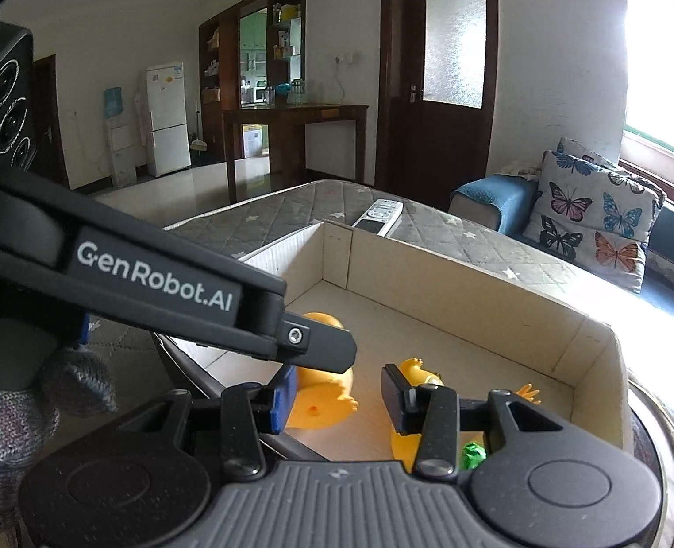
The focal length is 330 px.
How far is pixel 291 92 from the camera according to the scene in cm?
243.0

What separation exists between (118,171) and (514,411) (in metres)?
4.570

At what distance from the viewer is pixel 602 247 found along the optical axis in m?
1.055

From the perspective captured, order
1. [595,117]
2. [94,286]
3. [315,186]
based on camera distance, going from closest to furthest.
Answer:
[94,286], [315,186], [595,117]

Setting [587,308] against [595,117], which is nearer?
[587,308]

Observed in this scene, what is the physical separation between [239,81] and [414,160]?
288.0 centimetres

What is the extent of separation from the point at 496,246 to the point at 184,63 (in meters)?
4.697

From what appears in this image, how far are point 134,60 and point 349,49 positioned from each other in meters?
2.944

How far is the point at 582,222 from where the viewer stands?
1128 mm

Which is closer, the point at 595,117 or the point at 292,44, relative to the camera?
the point at 595,117

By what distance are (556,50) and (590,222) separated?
1004mm

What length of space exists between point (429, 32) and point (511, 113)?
998 mm

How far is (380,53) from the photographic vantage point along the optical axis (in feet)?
6.499

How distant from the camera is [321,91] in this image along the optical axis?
245.6 centimetres

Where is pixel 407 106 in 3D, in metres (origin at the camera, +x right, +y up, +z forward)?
(0.521, 1.256, 2.199)

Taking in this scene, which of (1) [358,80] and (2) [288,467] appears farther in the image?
(1) [358,80]

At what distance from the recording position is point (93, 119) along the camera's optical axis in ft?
9.534

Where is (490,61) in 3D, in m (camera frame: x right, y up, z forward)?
(0.884, 1.251, 1.476)

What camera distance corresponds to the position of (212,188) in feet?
10.401

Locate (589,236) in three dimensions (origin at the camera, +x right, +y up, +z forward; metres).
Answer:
(1.079, 0.175, 1.101)

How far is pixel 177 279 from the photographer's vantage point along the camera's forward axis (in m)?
0.060

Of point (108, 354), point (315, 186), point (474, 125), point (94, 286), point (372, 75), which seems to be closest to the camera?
point (94, 286)

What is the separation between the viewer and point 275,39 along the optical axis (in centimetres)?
270.9
